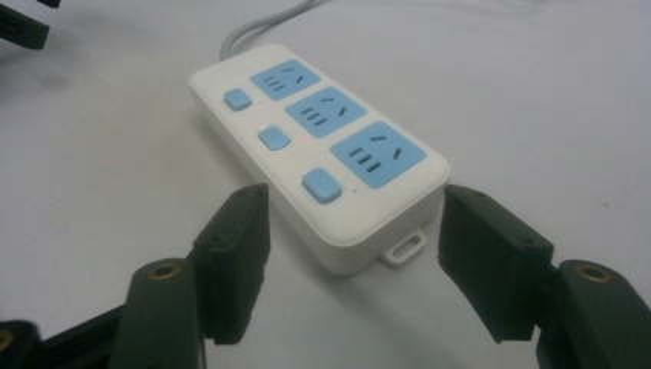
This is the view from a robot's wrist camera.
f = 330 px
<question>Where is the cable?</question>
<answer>The grey cable is at the far end of the power strip, on the pale surface.</answer>
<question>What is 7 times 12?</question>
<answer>84</answer>
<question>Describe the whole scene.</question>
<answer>A white power strip with three blue socket panels and three blue buttons lies on a plain pale surface. A grey cable runs from its far end. Dark gripper fingers reach in from the lower left and right, and a bit of another dark object shows at the top left.</answer>
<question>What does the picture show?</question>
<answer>It shows a white power strip with blue sockets and buttons, in front of a dark gripper.</answer>
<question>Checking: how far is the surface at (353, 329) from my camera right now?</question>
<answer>137 mm.</answer>
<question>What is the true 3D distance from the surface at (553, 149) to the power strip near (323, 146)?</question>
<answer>138 mm.</answer>
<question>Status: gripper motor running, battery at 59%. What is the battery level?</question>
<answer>59%</answer>
